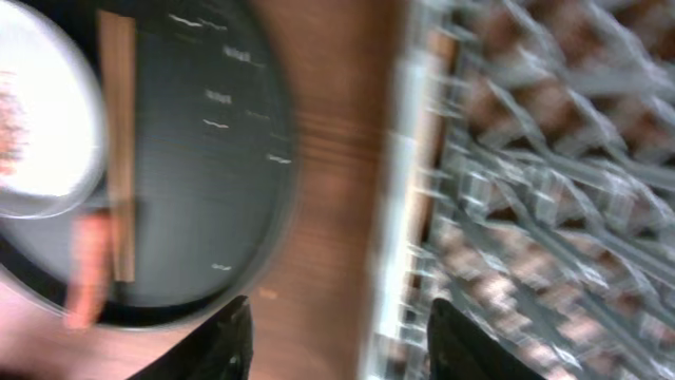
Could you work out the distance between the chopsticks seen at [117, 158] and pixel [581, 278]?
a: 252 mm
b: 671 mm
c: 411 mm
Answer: c
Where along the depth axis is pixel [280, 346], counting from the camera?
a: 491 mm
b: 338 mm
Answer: b
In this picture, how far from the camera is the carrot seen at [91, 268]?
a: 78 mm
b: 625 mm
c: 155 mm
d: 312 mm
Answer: d
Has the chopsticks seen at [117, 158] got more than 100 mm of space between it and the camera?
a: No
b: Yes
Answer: b
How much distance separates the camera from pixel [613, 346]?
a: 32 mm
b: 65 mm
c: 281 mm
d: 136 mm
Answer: c
